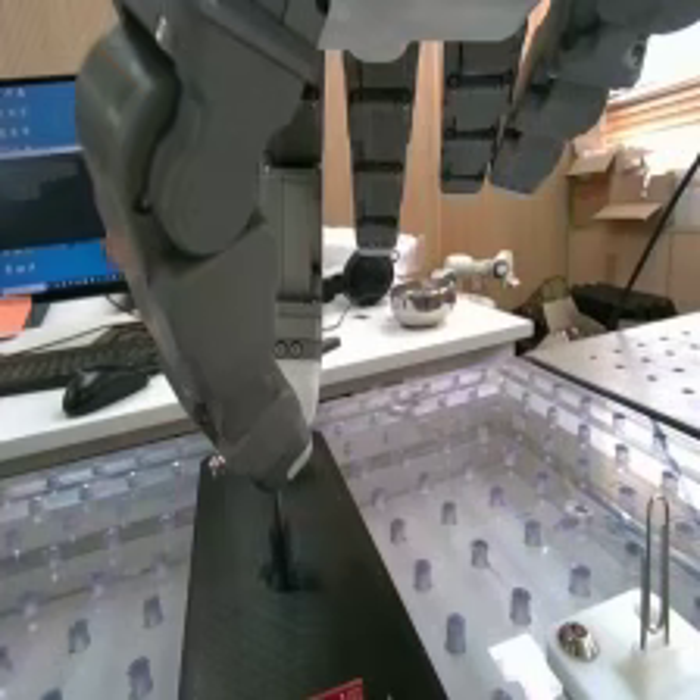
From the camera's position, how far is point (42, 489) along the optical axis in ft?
0.818

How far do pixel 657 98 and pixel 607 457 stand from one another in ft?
10.425

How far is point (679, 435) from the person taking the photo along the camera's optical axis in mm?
223

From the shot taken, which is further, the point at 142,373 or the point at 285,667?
the point at 142,373

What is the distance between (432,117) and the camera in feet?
8.364

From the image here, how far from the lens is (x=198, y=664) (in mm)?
126

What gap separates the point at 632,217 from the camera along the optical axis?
7.779 feet

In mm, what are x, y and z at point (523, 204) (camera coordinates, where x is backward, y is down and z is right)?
(-2926, -743, 1157)

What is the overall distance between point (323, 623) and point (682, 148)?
3148 mm

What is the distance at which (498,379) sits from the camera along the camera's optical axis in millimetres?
320

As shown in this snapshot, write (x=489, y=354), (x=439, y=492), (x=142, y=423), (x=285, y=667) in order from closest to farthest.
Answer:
(x=285, y=667) < (x=439, y=492) < (x=142, y=423) < (x=489, y=354)

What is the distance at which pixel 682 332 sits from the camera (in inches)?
14.48

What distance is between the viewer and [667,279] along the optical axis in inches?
98.30

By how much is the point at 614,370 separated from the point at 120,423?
0.536 metres

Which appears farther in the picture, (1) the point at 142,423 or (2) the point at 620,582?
(1) the point at 142,423

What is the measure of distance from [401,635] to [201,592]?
72 mm

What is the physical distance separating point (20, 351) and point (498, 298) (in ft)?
8.832

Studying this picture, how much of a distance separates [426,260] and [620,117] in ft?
5.093

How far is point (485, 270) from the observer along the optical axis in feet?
8.555

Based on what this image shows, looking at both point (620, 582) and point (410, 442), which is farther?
point (410, 442)

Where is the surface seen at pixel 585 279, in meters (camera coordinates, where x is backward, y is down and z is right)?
(-2.967, -0.361, 1.611)

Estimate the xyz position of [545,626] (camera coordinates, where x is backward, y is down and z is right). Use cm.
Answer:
(-13.8, 6.8, 6.2)

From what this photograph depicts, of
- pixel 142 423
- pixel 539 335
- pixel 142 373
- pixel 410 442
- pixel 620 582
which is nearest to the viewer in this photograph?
pixel 620 582
